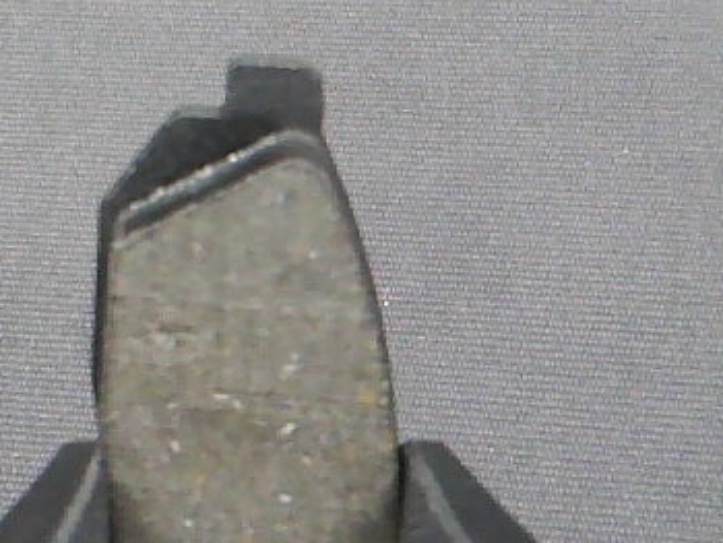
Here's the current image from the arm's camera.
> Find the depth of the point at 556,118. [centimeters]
It's roughly 33.4 cm from the lens.
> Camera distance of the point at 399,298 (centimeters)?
Approximately 31.3 cm.
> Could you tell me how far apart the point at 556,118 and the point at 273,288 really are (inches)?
approx 9.2 in
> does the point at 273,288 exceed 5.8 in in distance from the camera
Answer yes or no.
No.
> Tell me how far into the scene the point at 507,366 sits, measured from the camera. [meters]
It's about 0.308 m away.
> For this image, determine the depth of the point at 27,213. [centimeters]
Looks like 31.7 cm.
